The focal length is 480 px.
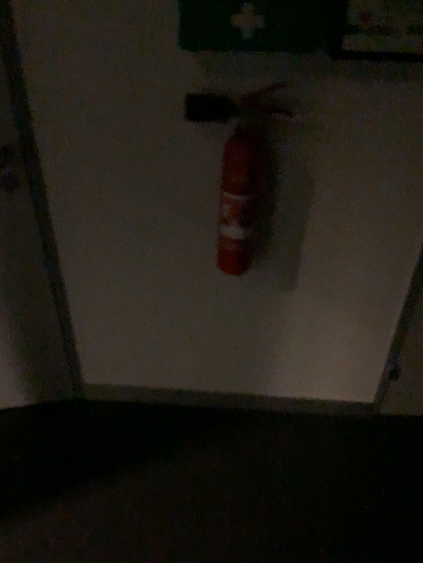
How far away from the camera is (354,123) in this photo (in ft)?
4.13

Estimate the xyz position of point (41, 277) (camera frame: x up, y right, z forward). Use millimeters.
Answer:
(-6, -554, 1570)

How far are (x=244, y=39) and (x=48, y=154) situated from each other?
627 mm

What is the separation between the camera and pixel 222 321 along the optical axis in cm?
167

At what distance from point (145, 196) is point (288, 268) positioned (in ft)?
1.66

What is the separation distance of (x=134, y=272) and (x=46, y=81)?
62 cm

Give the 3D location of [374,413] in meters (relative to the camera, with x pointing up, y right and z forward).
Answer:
(-0.54, 0.64, 1.86)

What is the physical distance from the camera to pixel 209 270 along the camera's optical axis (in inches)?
61.1

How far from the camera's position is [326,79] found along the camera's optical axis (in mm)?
1201

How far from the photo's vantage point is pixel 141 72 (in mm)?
1207

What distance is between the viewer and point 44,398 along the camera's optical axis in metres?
1.87

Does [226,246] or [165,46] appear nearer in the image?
[165,46]

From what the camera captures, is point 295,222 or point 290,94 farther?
point 295,222

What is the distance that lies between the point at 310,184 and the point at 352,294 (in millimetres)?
430

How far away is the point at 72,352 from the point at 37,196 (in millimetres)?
638

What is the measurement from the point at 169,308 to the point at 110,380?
444 mm

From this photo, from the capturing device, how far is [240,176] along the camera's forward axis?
1.25m

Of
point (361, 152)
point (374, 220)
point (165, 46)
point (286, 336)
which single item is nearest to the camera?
point (165, 46)

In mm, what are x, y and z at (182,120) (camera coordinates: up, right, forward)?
(412, -74, 1274)

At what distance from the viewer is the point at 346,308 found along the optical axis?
5.30 ft

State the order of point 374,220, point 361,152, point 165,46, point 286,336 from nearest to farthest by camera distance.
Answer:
point 165,46 → point 361,152 → point 374,220 → point 286,336

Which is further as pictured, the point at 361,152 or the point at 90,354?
the point at 90,354

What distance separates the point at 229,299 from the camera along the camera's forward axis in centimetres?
161
